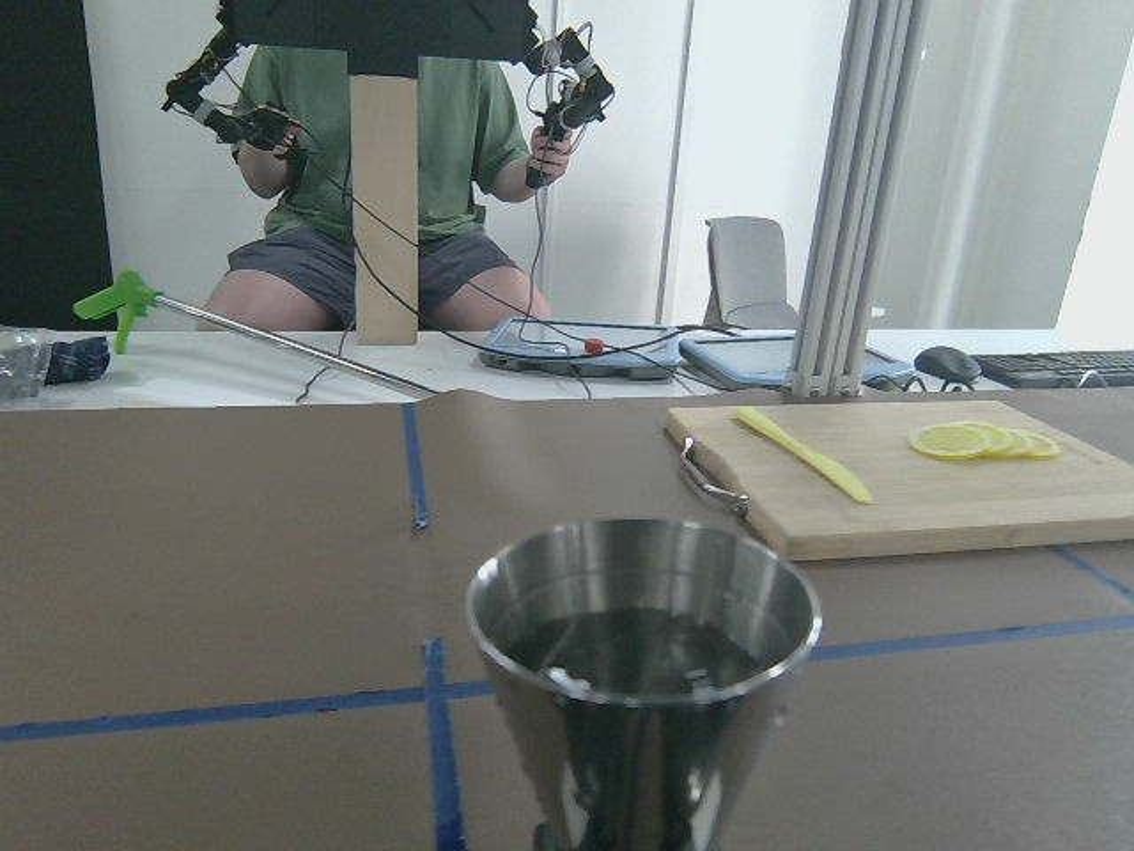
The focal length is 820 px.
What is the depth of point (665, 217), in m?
2.752
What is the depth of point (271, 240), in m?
1.547
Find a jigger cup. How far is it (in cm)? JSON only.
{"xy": [651, 646], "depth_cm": 19.9}
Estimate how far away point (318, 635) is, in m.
0.400
